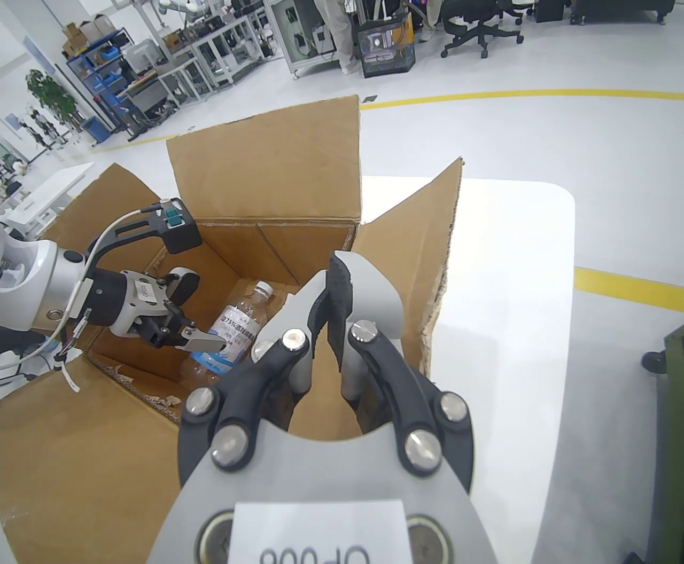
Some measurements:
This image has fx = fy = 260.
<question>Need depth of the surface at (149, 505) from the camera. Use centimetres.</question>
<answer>~15.7 centimetres</answer>
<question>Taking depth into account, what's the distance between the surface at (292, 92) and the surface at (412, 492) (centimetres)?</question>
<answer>~369.5 centimetres</answer>
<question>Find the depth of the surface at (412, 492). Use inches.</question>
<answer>~2.0 inches</answer>
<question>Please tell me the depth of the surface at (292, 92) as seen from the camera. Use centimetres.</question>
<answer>~296.5 centimetres</answer>
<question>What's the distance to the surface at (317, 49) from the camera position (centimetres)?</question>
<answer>~285.1 centimetres</answer>
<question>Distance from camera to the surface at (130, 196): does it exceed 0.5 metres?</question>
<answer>no</answer>
